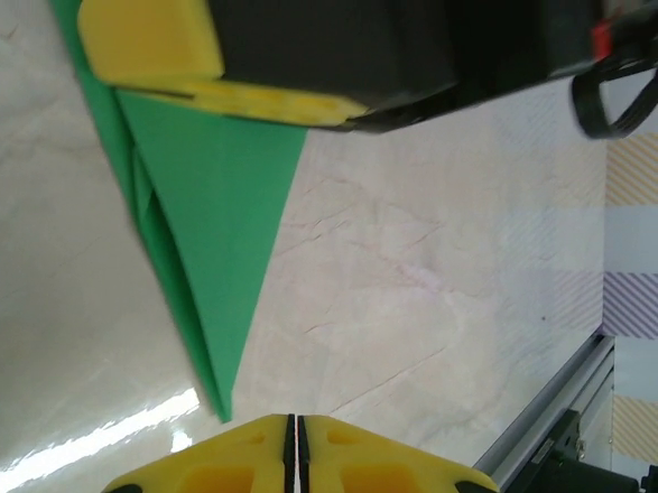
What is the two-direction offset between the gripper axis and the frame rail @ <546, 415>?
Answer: 23.2 centimetres to the right, 22.2 centimetres down
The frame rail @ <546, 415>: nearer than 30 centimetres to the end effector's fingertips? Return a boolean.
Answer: False
